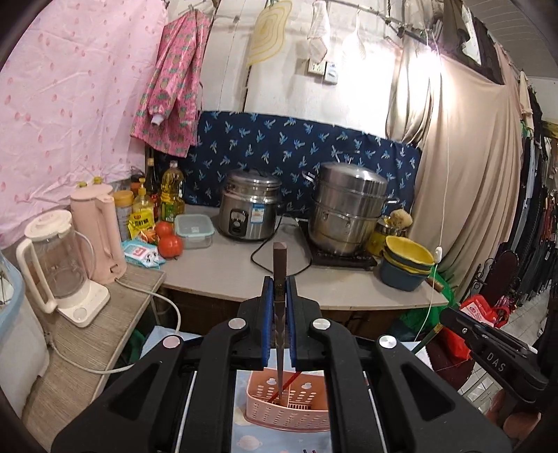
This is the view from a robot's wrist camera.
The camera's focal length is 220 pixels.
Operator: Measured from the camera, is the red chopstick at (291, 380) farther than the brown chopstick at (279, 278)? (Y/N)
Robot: Y.
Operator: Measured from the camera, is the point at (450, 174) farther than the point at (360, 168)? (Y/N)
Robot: Y.
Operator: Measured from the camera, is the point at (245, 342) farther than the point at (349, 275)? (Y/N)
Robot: N.
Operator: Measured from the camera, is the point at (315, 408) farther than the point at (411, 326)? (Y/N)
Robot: N.
